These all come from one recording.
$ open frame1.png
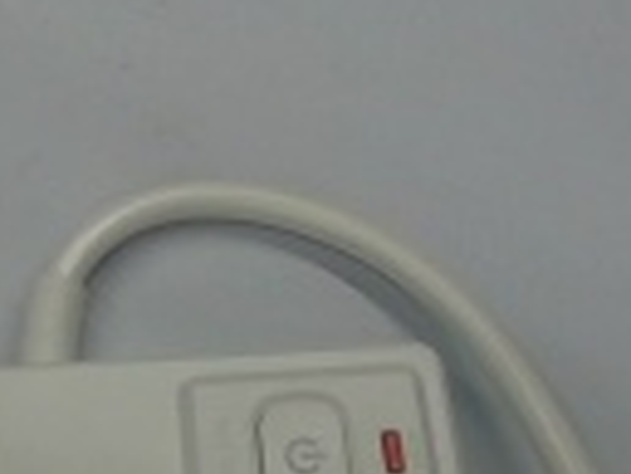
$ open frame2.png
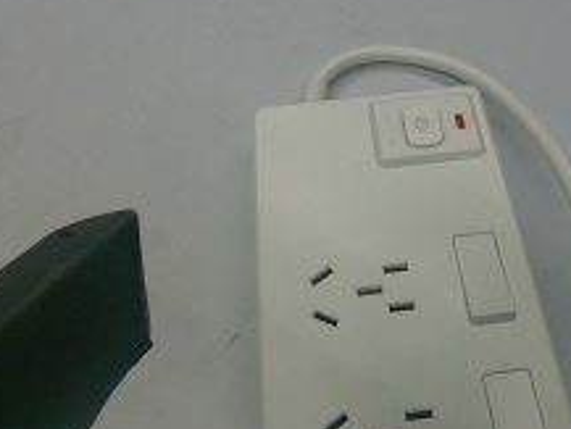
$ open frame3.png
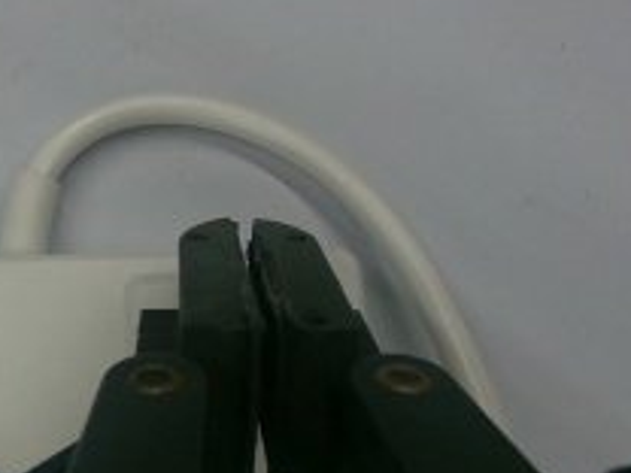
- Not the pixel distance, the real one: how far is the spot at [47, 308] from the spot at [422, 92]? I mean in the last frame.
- ~101 millimeters
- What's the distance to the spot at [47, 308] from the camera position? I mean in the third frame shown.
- ~106 millimeters
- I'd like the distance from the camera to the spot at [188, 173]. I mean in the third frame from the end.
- ~210 millimeters
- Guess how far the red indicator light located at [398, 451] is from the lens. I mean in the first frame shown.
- ~163 millimeters
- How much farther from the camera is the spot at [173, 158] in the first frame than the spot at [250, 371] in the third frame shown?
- 136 millimeters
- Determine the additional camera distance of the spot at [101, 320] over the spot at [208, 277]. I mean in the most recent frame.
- ~23 millimeters
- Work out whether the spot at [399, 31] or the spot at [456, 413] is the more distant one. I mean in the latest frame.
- the spot at [399, 31]
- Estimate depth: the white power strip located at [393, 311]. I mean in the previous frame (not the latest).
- ~171 millimeters
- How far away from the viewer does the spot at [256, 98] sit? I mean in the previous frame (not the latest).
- ~248 millimeters
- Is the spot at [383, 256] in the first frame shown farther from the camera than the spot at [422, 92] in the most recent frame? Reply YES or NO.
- YES
